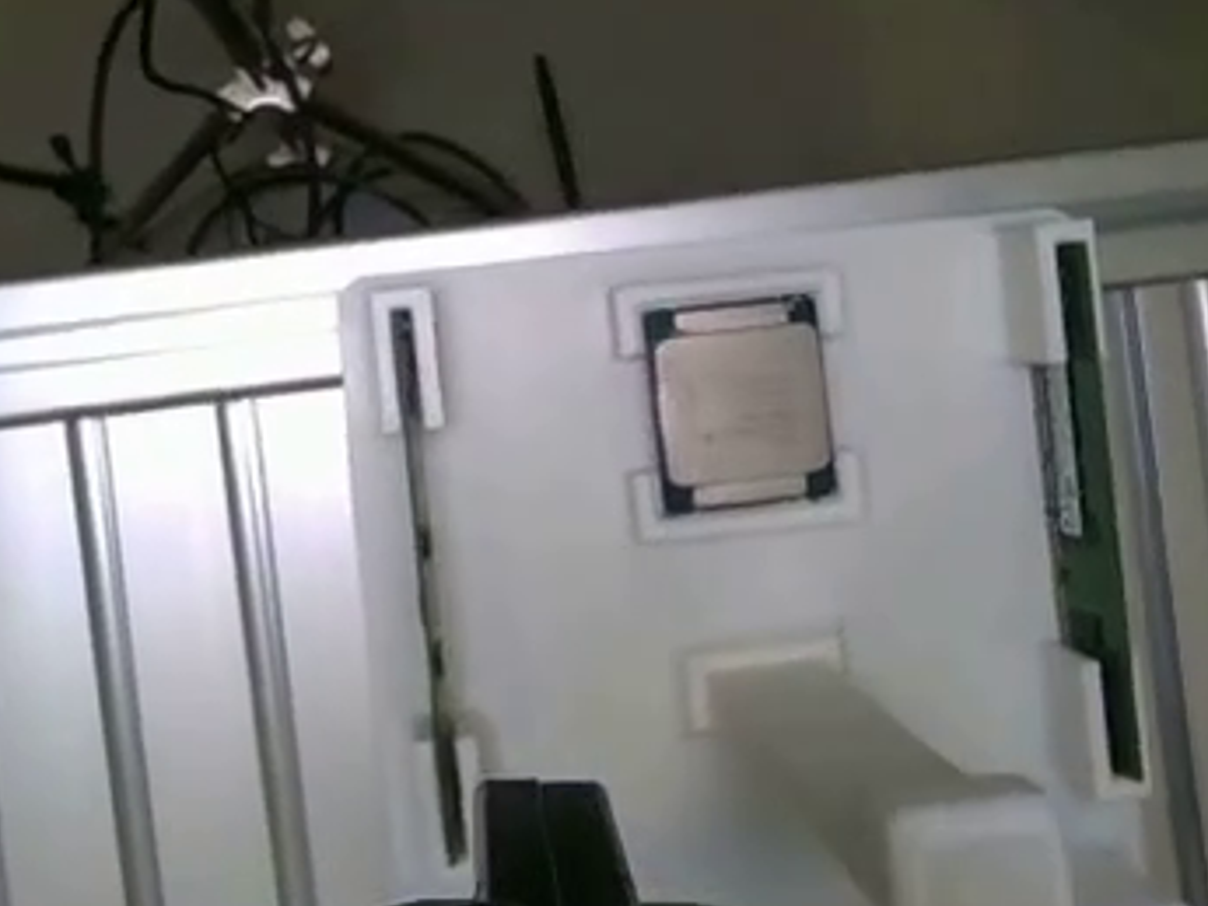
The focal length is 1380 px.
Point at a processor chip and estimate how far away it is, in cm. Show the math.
Pixel: (737, 372)
Edges: (730, 305), (750, 503)
Span in pixels = √((750 - 730)² + (503 - 305)²) = 199 px
Actual span ≈ 5.0 cm
Depth = focal length × actual span / span in pixels = 1380 × 5.0 / 199 = 34.7 cm
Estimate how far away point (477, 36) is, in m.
1.212
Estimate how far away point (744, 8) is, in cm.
122.3
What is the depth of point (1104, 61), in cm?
123.2
